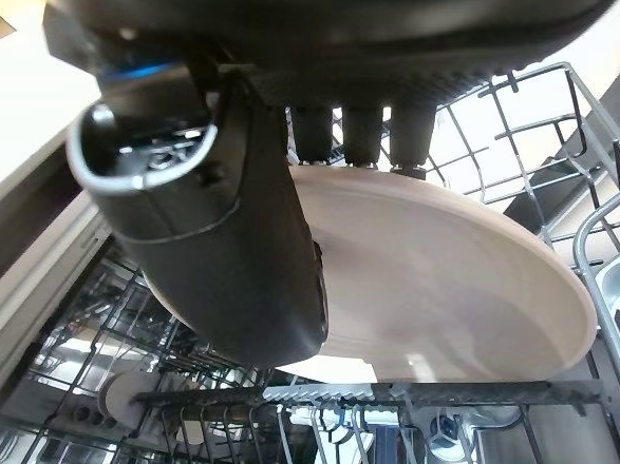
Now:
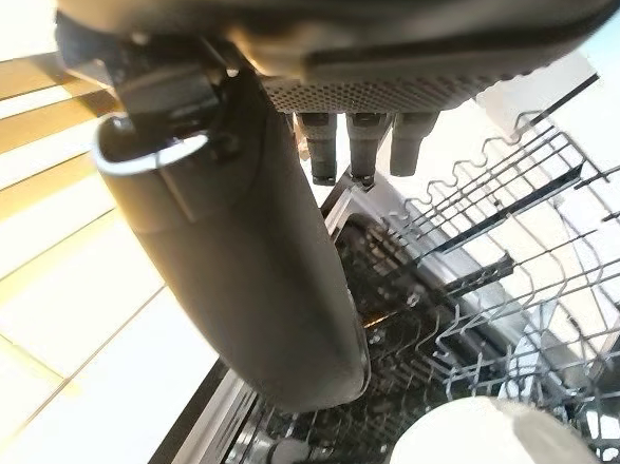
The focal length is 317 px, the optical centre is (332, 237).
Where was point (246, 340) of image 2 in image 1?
on the gripper
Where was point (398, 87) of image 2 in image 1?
on the gripper
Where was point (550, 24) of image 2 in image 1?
on the gripper
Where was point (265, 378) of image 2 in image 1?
on the gripper
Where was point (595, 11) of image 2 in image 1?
on the gripper
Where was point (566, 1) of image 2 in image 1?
on the gripper
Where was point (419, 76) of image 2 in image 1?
on the gripper
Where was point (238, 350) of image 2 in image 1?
on the gripper
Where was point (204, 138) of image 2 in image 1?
moved
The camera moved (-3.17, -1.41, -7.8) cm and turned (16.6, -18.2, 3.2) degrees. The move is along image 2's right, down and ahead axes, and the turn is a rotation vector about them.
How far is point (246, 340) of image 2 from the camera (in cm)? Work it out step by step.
Same point in image 1: it moves with the camera, so can't triangulate
Depth ~ 7.5 cm
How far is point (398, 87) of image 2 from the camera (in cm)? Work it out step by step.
Same point in image 1: it moves with the camera, so can't triangulate
Depth ~ 6.5 cm
